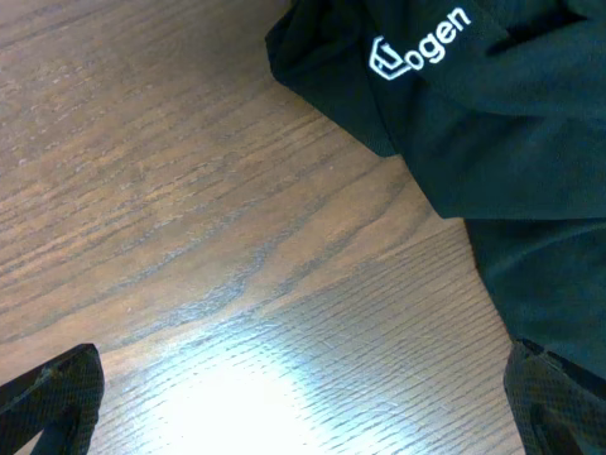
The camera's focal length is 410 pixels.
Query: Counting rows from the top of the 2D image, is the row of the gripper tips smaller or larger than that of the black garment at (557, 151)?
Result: larger
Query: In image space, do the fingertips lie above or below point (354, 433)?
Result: above
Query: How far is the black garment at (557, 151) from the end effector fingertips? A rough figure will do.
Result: 19 cm
